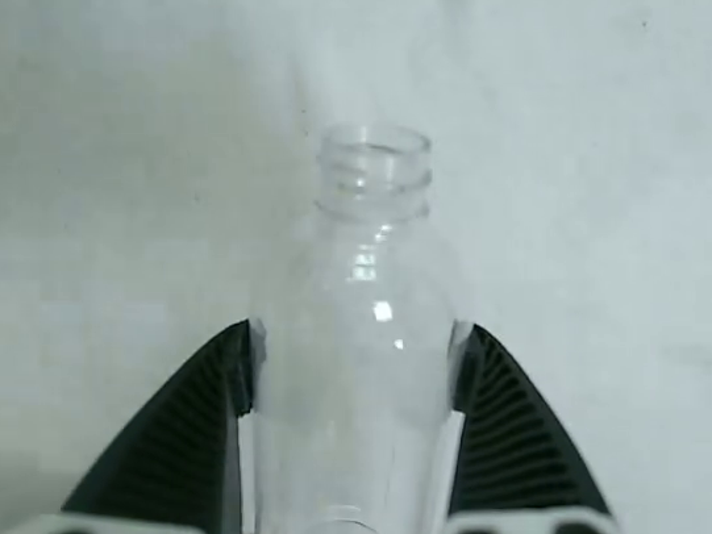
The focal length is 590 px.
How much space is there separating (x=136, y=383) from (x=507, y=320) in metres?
0.119

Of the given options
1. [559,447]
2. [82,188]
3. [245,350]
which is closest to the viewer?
[559,447]

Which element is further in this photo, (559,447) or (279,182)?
(279,182)

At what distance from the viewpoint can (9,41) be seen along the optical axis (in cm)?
15.7

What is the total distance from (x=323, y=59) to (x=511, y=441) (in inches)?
4.20

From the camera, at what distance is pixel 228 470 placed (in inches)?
3.74

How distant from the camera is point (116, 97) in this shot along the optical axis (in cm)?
16.1

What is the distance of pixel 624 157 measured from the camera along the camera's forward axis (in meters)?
0.162

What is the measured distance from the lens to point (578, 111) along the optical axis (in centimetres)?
15.9

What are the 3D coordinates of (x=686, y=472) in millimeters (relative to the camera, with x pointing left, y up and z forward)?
(-111, -69, 197)

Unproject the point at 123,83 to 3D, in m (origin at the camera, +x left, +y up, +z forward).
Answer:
(0.061, 0.048, 0.159)

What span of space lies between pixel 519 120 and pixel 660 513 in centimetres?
14.6

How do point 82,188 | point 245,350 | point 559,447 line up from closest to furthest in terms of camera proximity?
point 559,447 → point 245,350 → point 82,188

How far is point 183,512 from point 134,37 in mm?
122

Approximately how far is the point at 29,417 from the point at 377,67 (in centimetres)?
15.6

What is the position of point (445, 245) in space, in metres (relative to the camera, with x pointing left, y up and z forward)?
(-0.026, 0.006, 0.172)

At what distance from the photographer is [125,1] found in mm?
153

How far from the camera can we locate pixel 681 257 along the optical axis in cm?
17.1

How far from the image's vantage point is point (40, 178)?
0.169 meters

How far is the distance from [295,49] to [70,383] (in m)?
0.125

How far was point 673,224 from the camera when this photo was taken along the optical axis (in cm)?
16.8

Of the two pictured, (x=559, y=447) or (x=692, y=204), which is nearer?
(x=559, y=447)
